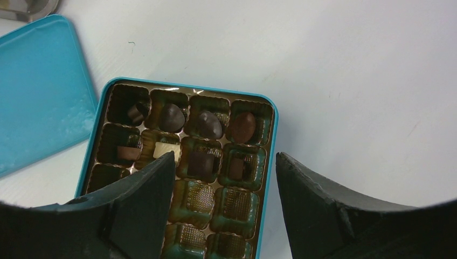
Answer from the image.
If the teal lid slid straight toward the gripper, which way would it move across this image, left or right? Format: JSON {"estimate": "right"}
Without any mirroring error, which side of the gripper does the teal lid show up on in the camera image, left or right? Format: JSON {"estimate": "left"}
